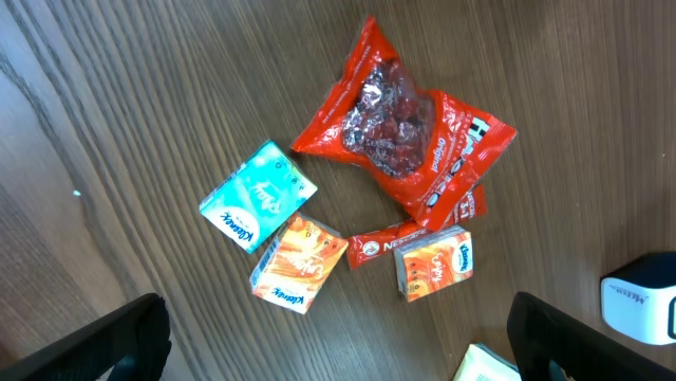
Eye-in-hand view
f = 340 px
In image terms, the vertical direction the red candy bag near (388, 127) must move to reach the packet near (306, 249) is down.
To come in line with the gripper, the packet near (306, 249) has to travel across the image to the right.
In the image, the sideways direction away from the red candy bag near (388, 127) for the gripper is left.
